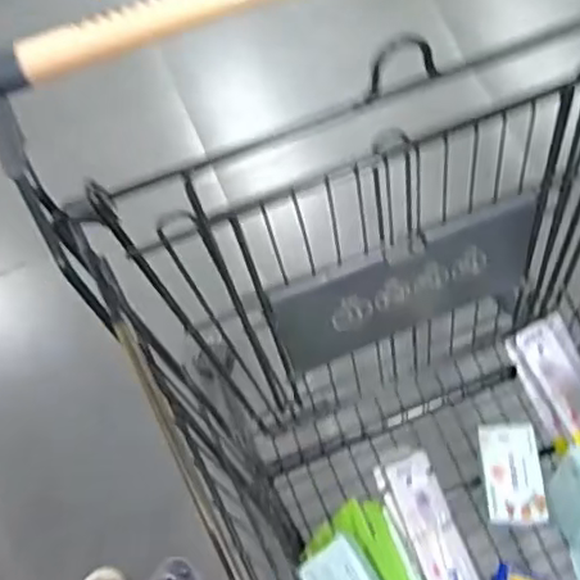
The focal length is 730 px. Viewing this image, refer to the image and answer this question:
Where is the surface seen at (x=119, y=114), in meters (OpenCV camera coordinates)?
(-0.380, -0.396, 1.615)

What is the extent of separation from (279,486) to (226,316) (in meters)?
0.310

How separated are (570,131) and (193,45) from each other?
1.289 meters

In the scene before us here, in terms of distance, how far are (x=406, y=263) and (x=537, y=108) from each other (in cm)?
17.8

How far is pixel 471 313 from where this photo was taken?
2.614 ft

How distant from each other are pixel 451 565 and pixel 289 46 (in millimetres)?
1314

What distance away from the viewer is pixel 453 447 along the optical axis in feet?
2.760

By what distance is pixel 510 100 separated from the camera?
0.523 meters

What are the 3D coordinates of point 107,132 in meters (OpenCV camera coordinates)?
(-0.409, -0.356, 1.620)

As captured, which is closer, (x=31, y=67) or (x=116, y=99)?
(x=31, y=67)

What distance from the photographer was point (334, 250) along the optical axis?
0.597 metres

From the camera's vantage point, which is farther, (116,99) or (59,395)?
(116,99)

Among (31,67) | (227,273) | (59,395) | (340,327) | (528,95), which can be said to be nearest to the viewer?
(31,67)

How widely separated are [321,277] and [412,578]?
1.092ft

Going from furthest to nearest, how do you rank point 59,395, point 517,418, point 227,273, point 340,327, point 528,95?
point 59,395 > point 517,418 > point 340,327 > point 227,273 > point 528,95

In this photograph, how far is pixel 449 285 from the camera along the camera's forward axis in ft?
2.301

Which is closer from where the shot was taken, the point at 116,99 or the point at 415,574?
the point at 415,574

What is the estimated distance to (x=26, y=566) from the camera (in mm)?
1225

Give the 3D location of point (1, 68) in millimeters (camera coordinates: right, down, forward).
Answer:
(-187, -144, 467)

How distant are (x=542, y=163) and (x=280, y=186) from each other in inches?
9.19

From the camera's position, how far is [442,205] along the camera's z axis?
601mm

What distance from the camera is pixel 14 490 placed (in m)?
1.277

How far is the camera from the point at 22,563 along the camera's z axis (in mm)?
1228
